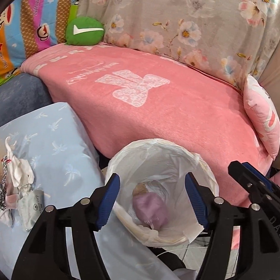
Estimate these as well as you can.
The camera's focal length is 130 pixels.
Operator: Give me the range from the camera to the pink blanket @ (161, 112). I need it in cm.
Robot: 38.0 centimetres
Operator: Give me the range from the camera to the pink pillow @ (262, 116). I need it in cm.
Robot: 37.9 centimetres
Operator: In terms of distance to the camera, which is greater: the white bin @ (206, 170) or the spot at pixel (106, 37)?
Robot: the spot at pixel (106, 37)
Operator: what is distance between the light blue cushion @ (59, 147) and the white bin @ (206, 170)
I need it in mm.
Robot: 374 millimetres
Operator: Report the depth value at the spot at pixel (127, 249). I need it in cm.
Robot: 17.8 centimetres
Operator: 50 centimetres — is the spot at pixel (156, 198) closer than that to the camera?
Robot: yes
